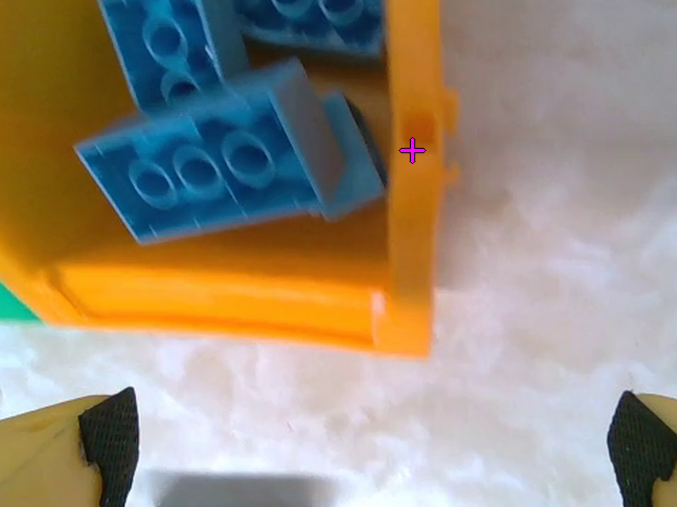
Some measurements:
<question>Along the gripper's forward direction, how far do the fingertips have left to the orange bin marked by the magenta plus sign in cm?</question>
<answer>3.5 centimetres</answer>
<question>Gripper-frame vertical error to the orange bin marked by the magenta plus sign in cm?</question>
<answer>up by 3.6 centimetres</answer>
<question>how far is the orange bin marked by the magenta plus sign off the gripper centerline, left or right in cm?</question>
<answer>right by 0.8 centimetres</answer>
